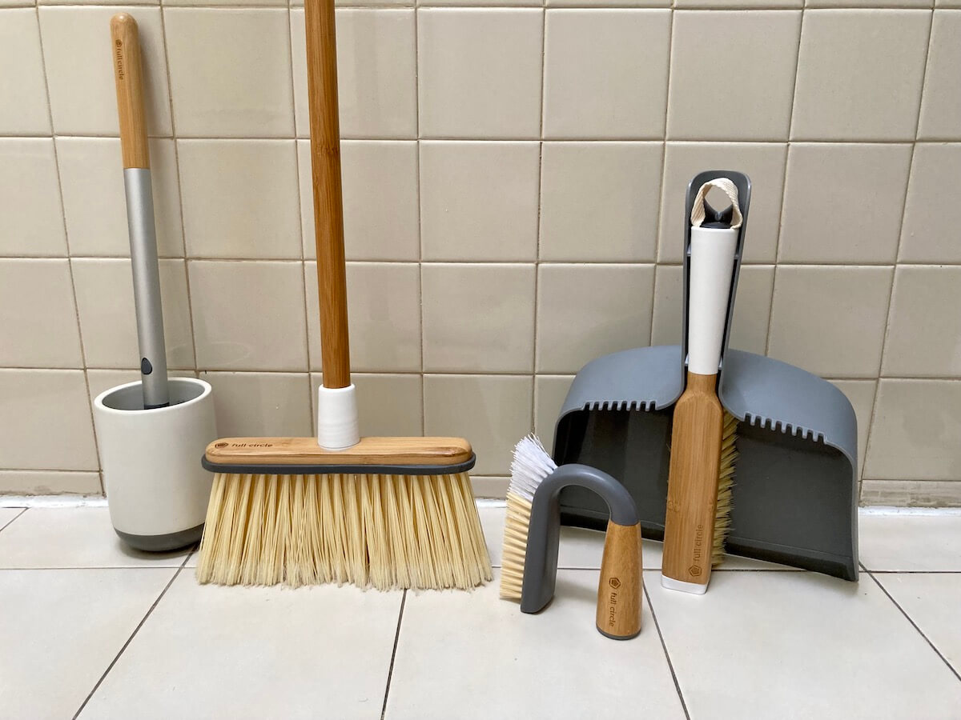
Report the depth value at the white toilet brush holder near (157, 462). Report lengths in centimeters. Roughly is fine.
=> 75 cm
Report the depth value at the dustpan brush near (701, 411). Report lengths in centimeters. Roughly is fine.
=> 70 cm
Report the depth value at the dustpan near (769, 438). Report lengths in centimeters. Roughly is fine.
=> 75 cm
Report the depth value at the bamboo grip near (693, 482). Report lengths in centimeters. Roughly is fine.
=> 71 cm
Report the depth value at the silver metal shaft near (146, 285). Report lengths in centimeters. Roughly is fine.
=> 76 cm
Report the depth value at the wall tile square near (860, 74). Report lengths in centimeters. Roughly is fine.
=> 76 cm
